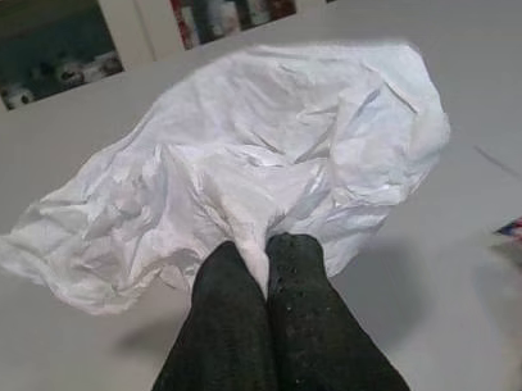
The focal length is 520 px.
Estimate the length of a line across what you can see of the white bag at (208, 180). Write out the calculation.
Real size ~ 11.8 cm
Endpoints: (16, 226), (446, 124)
Size in the image = sqrt((446 - 16)**2 + (226 - 124)**2) = 442 px
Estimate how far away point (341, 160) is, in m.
0.11
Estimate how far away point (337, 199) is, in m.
0.11
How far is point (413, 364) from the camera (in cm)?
17.6
